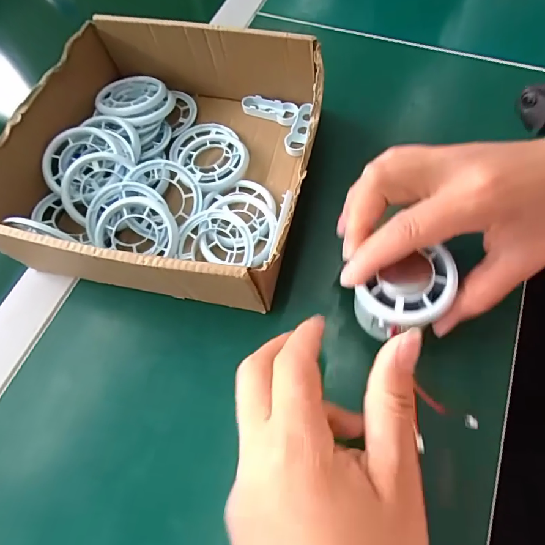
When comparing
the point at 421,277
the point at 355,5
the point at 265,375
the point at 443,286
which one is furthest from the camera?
the point at 355,5

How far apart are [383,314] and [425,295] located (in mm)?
26

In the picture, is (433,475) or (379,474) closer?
(379,474)

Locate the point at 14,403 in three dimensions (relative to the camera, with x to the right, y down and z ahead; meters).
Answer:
(-0.162, 0.081, 0.290)

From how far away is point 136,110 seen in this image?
333mm

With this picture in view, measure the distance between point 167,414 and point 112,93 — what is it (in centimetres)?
26.1

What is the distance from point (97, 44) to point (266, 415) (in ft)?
1.08

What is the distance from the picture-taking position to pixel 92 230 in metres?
0.31

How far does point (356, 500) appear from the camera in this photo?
16.1 centimetres

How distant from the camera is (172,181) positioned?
12.39 inches

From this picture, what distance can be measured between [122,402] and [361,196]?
0.20 meters

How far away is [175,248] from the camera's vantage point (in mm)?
303

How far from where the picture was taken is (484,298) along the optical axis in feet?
0.73

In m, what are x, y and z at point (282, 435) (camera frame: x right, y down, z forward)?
(0.005, 0.063, 0.171)

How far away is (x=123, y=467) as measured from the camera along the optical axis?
0.27m

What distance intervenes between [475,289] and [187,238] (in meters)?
0.19

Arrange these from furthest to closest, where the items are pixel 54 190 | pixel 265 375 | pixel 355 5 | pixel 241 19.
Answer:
pixel 355 5
pixel 241 19
pixel 54 190
pixel 265 375

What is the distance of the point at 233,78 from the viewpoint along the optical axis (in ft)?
1.14

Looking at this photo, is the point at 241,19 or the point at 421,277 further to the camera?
the point at 241,19

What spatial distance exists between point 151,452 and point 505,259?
232 millimetres

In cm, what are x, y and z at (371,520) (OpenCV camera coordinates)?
(3.7, 9.0, 15.8)

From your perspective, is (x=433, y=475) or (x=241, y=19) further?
(x=241, y=19)

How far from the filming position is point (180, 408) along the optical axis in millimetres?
277
